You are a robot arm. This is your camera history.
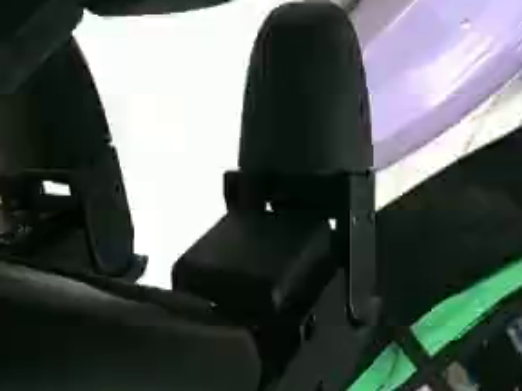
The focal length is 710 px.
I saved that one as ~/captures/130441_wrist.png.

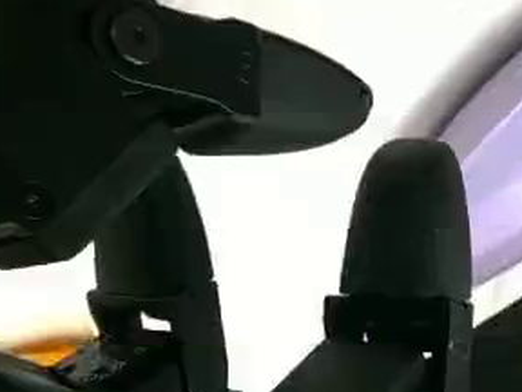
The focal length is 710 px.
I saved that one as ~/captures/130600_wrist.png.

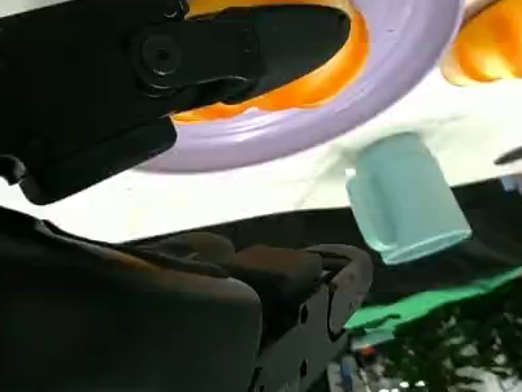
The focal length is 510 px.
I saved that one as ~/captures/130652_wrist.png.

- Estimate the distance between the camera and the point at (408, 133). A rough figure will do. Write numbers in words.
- forty-four centimetres
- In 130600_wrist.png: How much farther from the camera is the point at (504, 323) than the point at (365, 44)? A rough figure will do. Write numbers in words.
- sixty-nine centimetres
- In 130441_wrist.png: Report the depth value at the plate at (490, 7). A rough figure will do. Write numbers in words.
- thirty-six centimetres
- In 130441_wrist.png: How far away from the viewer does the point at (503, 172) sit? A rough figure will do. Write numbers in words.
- ninety-nine centimetres
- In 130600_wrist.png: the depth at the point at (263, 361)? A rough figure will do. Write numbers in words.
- thirty-nine centimetres
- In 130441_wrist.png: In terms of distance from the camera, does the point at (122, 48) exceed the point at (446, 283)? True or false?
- false
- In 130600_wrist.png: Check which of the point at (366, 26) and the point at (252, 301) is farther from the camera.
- the point at (252, 301)
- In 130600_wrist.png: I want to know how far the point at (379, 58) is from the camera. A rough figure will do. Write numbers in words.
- twenty-three centimetres
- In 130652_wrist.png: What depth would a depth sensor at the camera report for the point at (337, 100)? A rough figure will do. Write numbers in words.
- thirty-one centimetres
